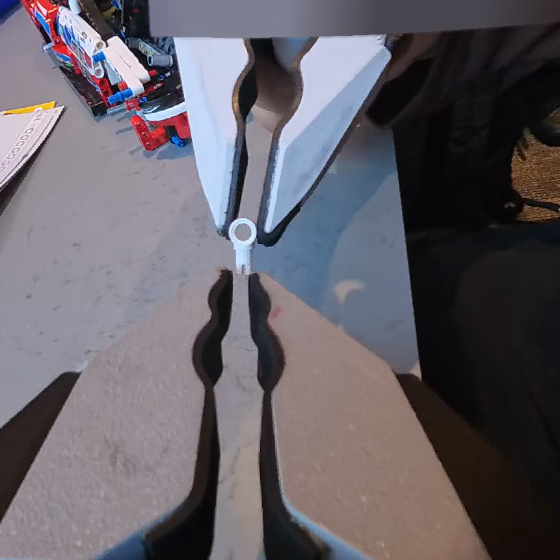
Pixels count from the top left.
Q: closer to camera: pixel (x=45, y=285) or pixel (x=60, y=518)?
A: The closer one is pixel (x=60, y=518).
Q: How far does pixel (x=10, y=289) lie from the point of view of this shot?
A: Its depth is about 303 millimeters.
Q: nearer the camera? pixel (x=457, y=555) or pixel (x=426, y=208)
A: pixel (x=457, y=555)
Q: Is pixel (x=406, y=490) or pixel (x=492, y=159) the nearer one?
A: It's pixel (x=406, y=490).
